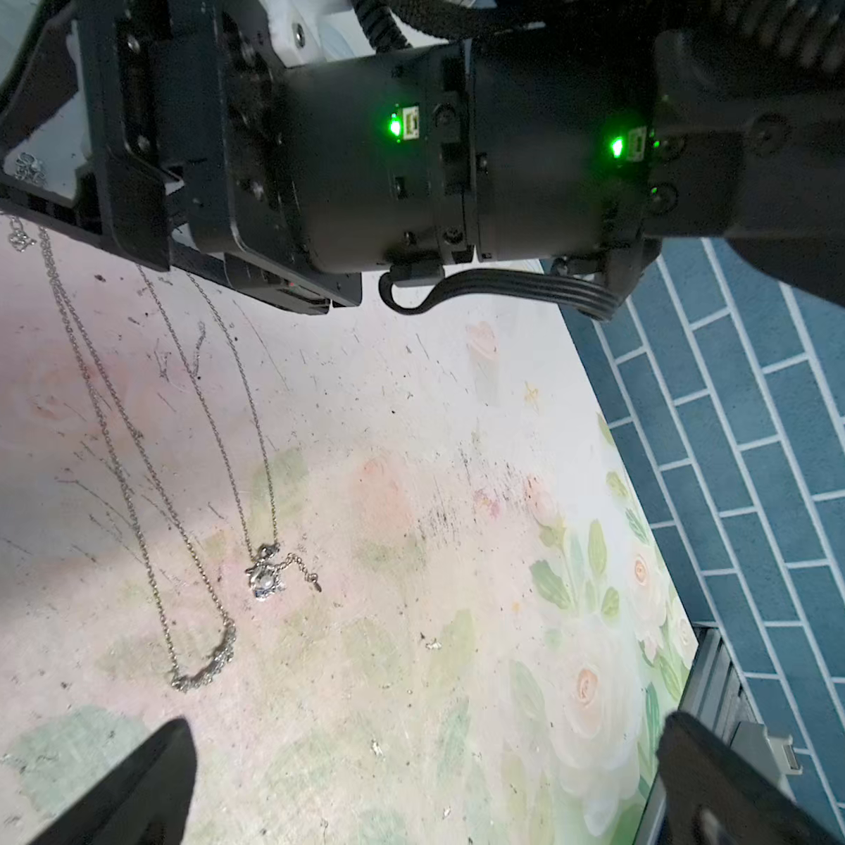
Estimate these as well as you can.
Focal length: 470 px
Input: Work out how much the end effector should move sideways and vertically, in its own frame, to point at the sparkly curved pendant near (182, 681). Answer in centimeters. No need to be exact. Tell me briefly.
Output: Shift 10 cm left and 7 cm down.
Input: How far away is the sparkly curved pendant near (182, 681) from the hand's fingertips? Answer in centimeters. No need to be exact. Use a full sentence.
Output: The sparkly curved pendant near (182, 681) sits 14 cm from the gripper's fingertips.
